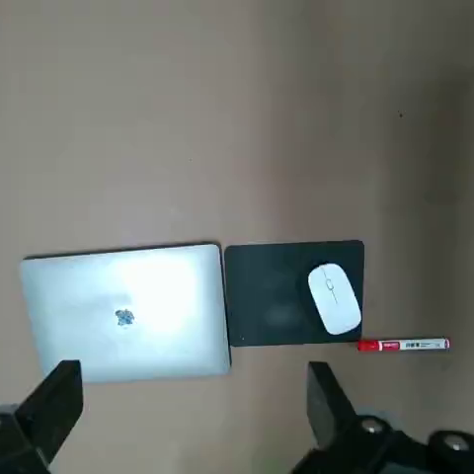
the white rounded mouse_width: 5.9 cm
